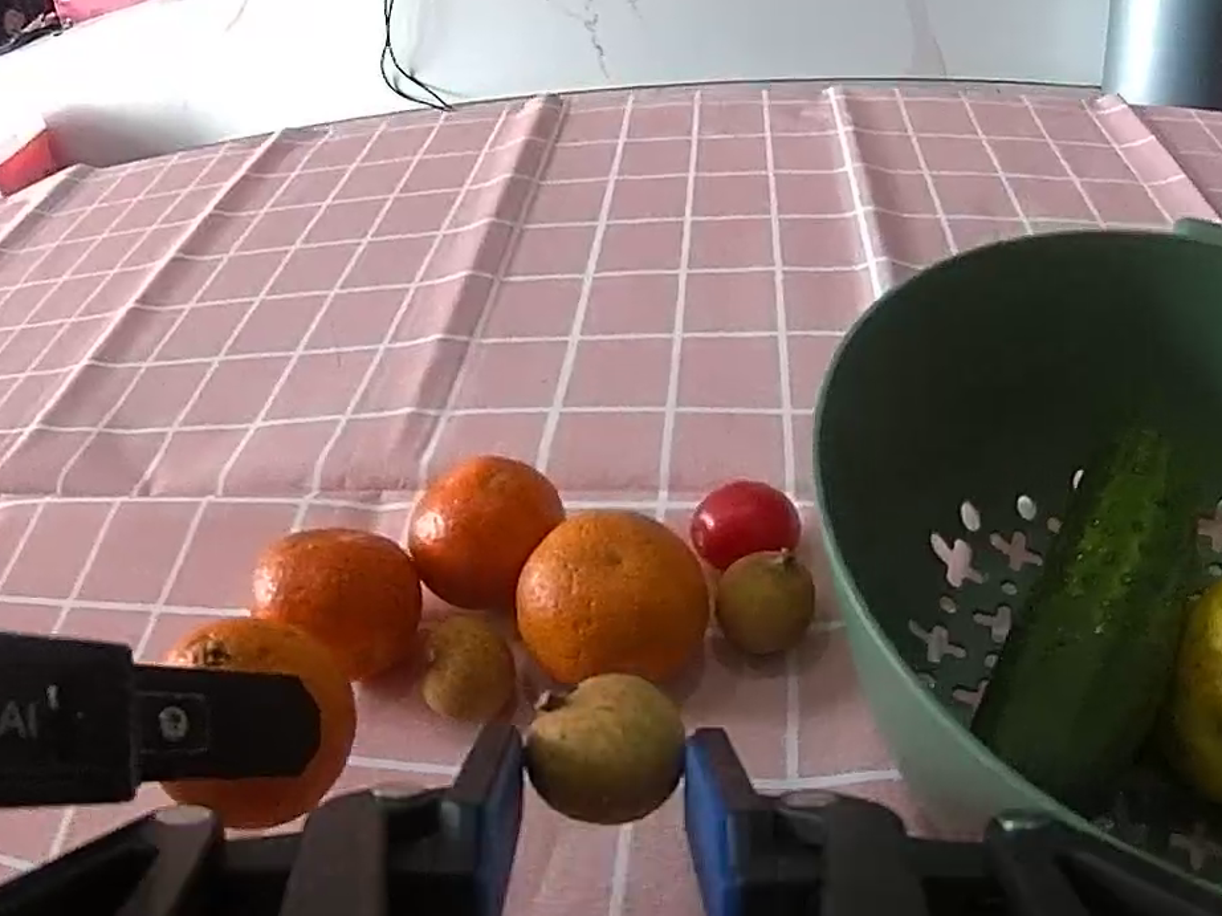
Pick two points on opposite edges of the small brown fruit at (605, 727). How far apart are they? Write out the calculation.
Real size ≈ 2.1 cm
Edges: (605, 674), (605, 825)
Apparent size = 825 - 674 = 151 px
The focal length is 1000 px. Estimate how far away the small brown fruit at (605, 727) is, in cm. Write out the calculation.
Distance = focal length × real size / apparent size = 1000 × 2.1 / 151 = 13.9 cm
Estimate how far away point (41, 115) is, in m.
1.68
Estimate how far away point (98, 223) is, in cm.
52.6
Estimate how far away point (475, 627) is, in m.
0.24
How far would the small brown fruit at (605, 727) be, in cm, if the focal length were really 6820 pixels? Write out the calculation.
Distance = focal length × real size / apparent size = 6820 × 2.1 / 151 = 94.8 cm
